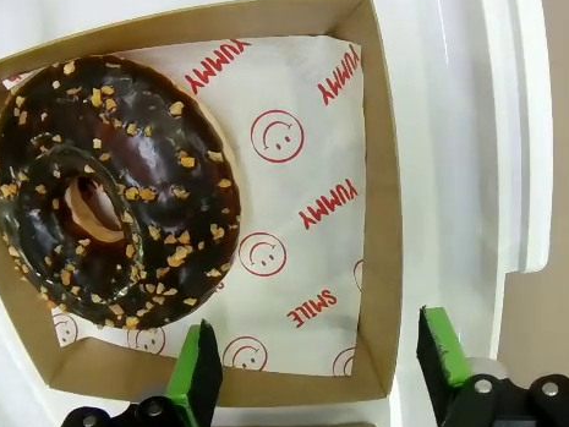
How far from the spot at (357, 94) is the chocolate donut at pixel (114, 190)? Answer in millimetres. 79
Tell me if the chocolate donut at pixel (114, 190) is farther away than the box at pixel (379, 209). No.
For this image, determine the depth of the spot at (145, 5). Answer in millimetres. 129
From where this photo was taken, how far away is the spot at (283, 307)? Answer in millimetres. 169
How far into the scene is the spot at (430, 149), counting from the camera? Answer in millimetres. 142
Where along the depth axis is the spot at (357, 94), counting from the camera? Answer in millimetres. 135
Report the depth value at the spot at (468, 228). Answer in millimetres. 148
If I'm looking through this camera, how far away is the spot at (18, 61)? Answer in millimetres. 116
